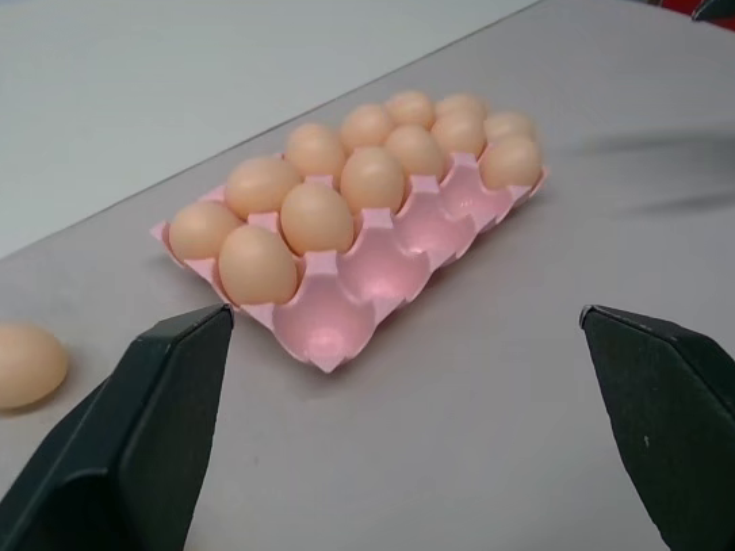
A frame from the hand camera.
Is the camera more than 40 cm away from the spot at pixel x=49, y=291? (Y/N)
N

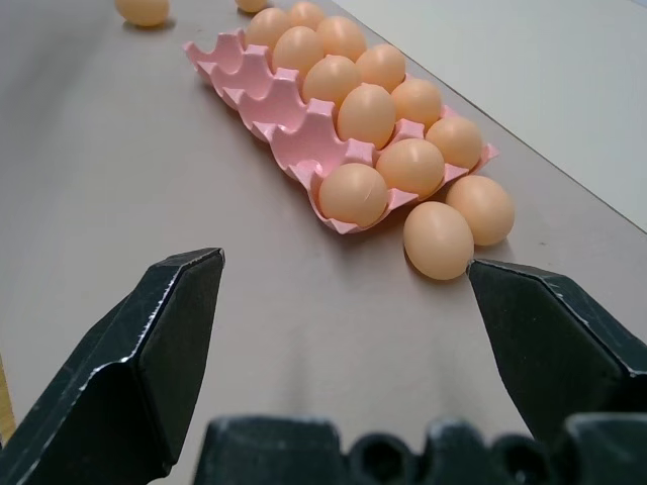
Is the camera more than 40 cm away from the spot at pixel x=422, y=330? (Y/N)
N

